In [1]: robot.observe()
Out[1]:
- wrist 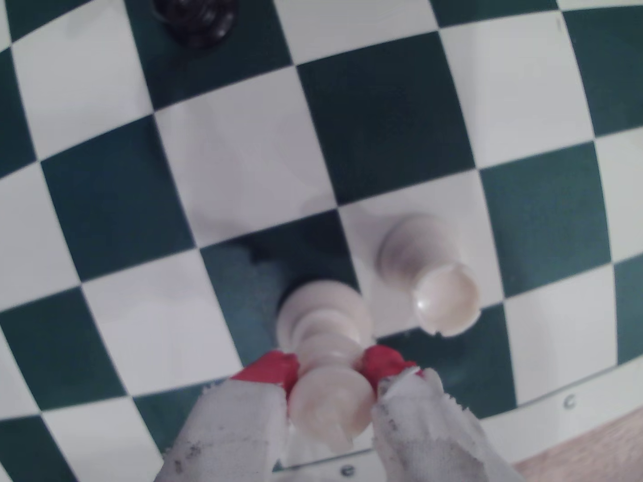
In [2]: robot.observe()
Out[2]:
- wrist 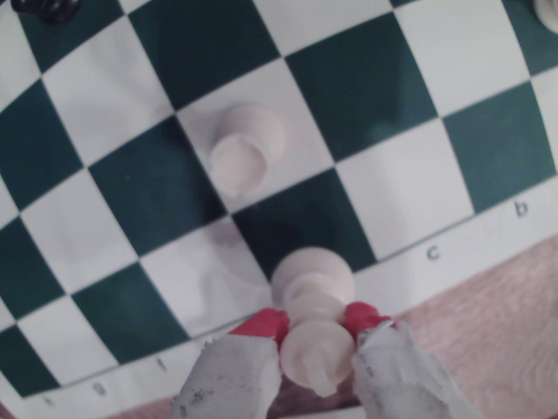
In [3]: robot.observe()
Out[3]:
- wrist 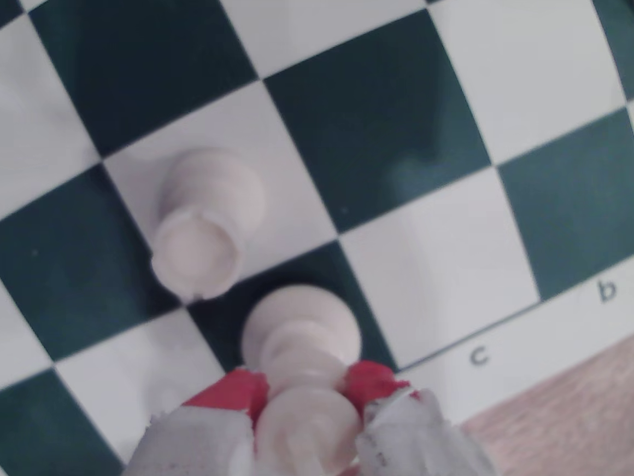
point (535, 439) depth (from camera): 6 inches
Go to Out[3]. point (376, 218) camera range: 5 inches
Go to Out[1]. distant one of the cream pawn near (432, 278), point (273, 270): Point (273, 270)
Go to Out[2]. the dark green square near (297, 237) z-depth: 6 inches
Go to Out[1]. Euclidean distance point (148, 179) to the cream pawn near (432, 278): 3 inches
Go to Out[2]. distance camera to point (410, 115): 5 inches
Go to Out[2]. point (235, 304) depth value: 6 inches
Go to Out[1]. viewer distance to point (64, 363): 6 inches
